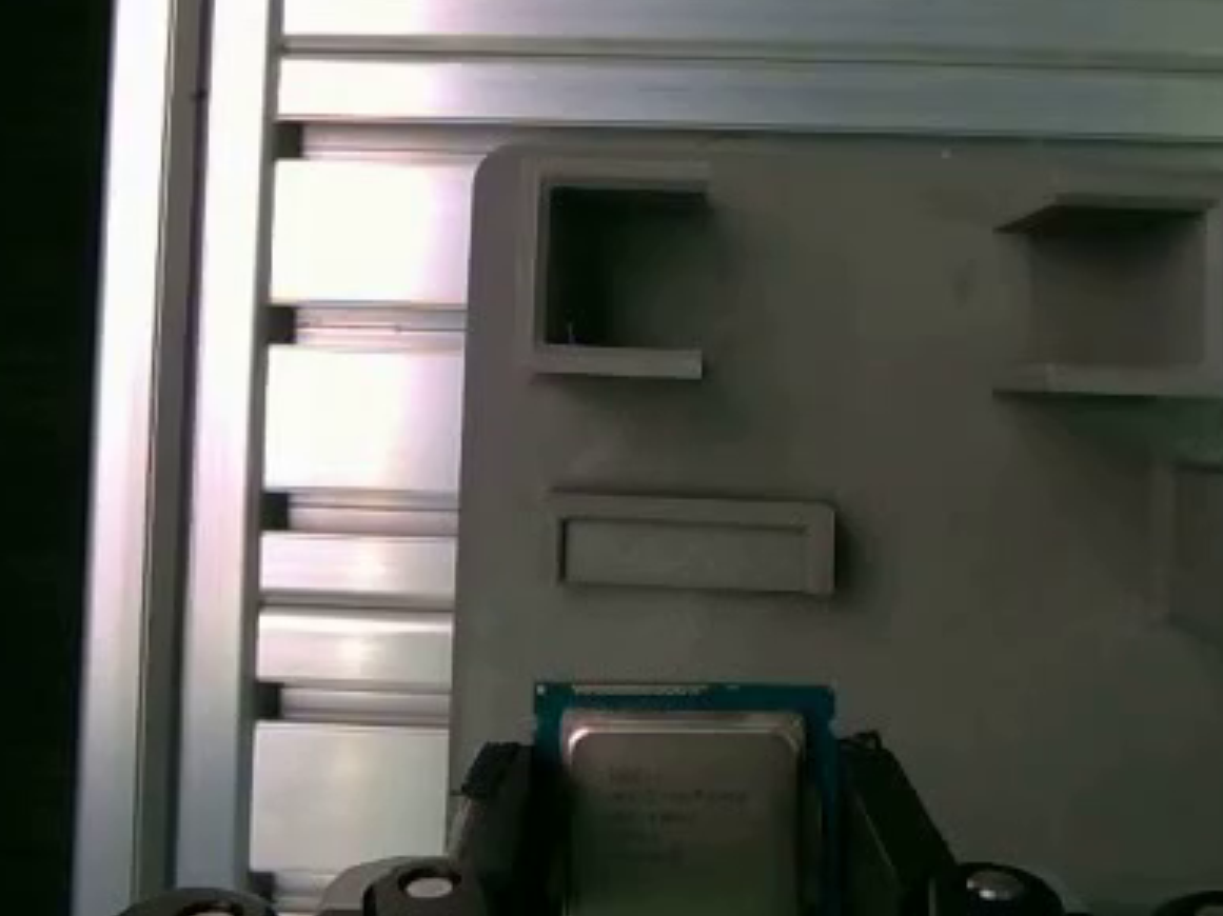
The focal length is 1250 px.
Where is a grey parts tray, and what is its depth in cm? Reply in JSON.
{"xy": [911, 427], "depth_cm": 25.6}
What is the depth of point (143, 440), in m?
0.267
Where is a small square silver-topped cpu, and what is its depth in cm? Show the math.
Pixel: (687, 797)
Endpoints: (570, 843), (801, 843)
Span in pixels = 801 - 570 = 231 px
Real span: about 2.7 cm
Distance from the camera = focal length * real span / span in pixels = 1250 * 2.7 / 231 = 14.6 cm
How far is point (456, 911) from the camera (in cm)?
10.0
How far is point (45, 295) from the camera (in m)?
1.142
